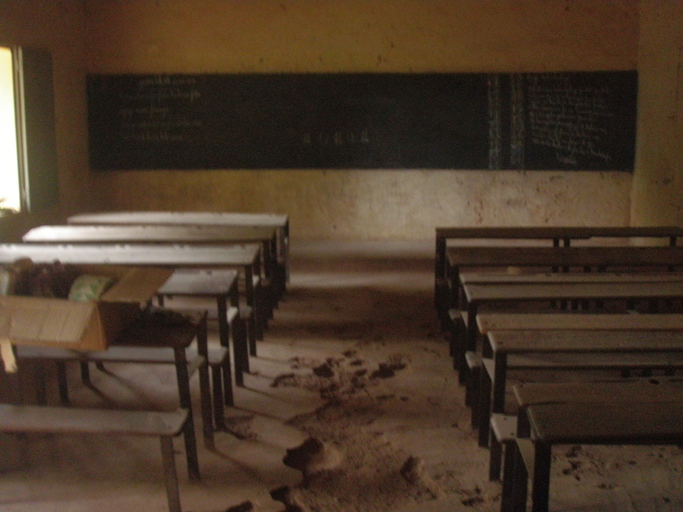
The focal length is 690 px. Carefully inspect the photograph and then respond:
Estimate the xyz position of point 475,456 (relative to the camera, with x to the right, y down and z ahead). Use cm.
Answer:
(48, 72, 246)

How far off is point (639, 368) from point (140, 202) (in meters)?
5.23

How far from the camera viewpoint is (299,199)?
6590 millimetres

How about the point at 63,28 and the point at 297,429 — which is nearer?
the point at 297,429

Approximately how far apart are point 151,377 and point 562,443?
7.42 feet

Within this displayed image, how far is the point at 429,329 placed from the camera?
4.01 meters

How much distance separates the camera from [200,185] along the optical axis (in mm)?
6574

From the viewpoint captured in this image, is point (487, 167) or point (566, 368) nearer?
point (566, 368)

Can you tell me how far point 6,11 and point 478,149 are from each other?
403 cm

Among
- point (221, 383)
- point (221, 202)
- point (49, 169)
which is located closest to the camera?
point (221, 383)

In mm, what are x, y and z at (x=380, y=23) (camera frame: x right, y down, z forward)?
(354, -2138, 6328)

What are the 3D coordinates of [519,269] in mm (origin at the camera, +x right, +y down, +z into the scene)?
(1307, 99, 5051)

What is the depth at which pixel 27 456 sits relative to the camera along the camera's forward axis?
2.48m

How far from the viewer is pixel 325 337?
387 centimetres

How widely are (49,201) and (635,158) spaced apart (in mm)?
5146

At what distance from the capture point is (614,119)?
6.31 m

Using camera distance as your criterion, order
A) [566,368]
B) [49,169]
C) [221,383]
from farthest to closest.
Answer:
[49,169] → [221,383] → [566,368]

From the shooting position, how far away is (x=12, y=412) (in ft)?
7.01

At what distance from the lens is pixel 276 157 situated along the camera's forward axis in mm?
6535

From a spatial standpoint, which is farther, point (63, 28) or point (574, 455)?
point (63, 28)

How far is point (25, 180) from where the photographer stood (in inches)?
207

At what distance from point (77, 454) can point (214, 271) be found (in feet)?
3.05

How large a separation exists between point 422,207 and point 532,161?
110cm
